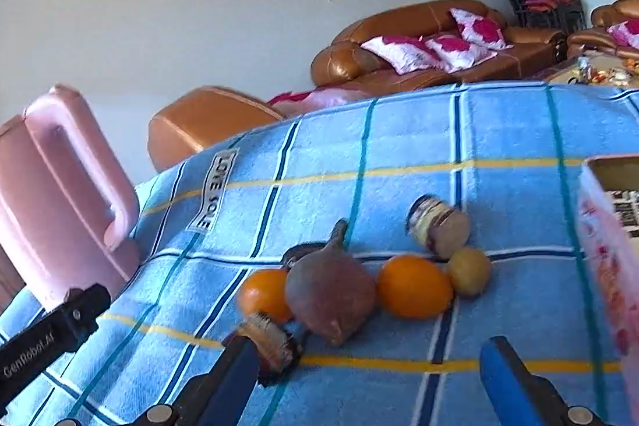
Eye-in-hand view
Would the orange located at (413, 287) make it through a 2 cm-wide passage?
no
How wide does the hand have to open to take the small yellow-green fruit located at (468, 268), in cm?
about 2 cm
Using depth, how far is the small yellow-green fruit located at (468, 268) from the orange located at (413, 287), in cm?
about 3 cm
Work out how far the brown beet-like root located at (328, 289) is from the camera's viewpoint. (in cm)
about 17 cm
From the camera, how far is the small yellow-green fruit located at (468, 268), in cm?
about 18 cm
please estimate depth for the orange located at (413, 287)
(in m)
about 0.18 m
